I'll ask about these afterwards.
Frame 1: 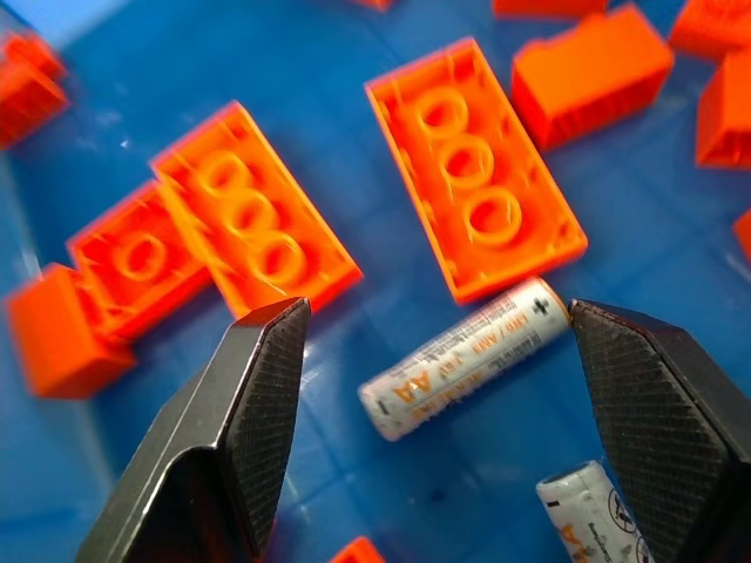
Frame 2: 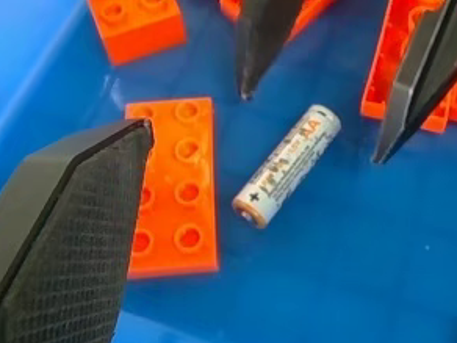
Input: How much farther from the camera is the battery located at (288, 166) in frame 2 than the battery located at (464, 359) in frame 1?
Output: 9.0 cm
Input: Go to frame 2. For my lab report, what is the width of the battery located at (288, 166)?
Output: approximately 1.3 cm
